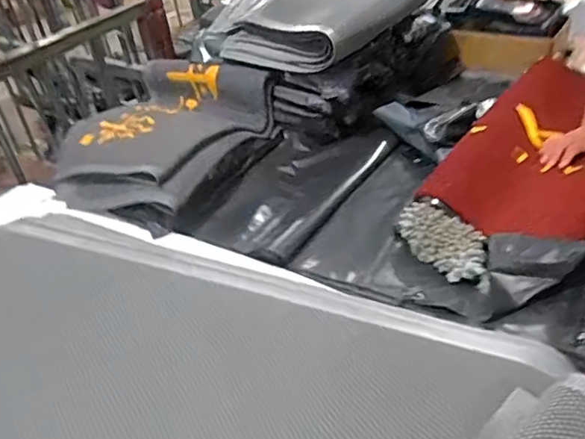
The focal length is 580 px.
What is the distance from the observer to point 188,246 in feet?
3.627

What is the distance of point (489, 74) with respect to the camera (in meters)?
1.547

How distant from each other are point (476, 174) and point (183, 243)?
586 millimetres

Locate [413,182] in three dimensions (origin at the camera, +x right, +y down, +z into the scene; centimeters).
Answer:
(25.4, -7.7, 121.6)

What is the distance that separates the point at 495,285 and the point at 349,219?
12.24 inches

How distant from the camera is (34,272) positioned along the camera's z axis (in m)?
1.028

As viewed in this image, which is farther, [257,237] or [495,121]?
[495,121]

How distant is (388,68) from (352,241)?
20.95 inches

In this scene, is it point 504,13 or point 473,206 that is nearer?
point 473,206

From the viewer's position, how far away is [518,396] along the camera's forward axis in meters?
0.719

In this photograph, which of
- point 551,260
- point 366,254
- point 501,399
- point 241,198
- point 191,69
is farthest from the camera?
point 191,69

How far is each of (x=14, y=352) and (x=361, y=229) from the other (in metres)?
0.642

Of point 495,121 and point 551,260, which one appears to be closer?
point 551,260

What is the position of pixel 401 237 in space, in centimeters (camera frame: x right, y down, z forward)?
(19.6, 3.1, 103.8)

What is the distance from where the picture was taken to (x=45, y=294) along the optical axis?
1.028 m

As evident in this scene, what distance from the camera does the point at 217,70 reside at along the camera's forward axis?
145.3 cm

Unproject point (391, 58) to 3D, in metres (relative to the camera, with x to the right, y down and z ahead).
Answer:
(0.241, -0.392, 1.420)

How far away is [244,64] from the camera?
141.5 cm

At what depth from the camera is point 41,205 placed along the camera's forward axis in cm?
130.0

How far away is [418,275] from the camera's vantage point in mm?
998

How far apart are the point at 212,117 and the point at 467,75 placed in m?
0.702

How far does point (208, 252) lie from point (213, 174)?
0.210 metres

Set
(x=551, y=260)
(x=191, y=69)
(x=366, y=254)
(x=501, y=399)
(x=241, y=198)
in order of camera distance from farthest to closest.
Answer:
1. (x=191, y=69)
2. (x=241, y=198)
3. (x=366, y=254)
4. (x=551, y=260)
5. (x=501, y=399)
